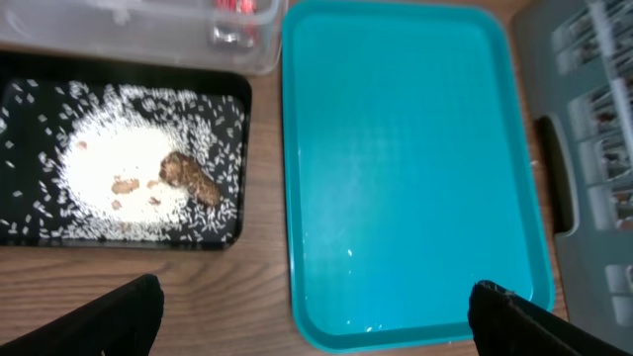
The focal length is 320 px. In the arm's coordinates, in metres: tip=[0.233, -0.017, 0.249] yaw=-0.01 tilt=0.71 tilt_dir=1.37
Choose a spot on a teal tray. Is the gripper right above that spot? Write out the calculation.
Teal tray: pixel (411, 203)
Spot straight below the gripper: (277, 267)
Error right in the picture ≈ 0.153 m
Error up in the picture ≈ 0.074 m
Picture right, in the arm's axes = (cos(yaw), sin(yaw)) = (cos(-0.01), sin(-0.01)) = (1.000, -0.010)
Picture up, in the arm's axes = (-sin(yaw), cos(yaw)) = (0.010, 1.000)
Move = error right × picture right + error up × picture up = 0.153 × (1.000, -0.010) + 0.074 × (0.010, 1.000) = (0.154, 0.072) m
New position = tip + move = (0.233, -0.017) + (0.154, 0.072) = (0.387, 0.055) m
Length of the move = √(0.154² + 0.072²) = 0.170 m
Lined up (within 0.02 m)? 0.170 ≥ 0.02, so no
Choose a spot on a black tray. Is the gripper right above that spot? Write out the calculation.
Black tray: pixel (51, 70)
Spot straight below the gripper: (277, 267)
Error right in the picture ≈ -0.243 m
Error up in the picture ≈ 0.198 m
Picture right, in the arm's axes = (cos(yaw), sin(yaw)) = (cos(-0.01), sin(-0.01)) = (1.000, -0.010)
Picture up, in the arm's axes = (-sin(yaw), cos(yaw)) = (0.010, 1.000)
Move = error right × picture right + error up × picture up = -0.243 × (1.000, -0.010) + 0.198 × (0.010, 1.000) = (-0.241, 0.200) m
New position = tip + move = (0.233, -0.017) + (-0.241, 0.200) = (-0.008, 0.183) m
Length of the move = √((-0.241)² + 0.200²) = 0.313 m
Lined up (within 0.02 m)? 0.313 ≥ 0.02, so no
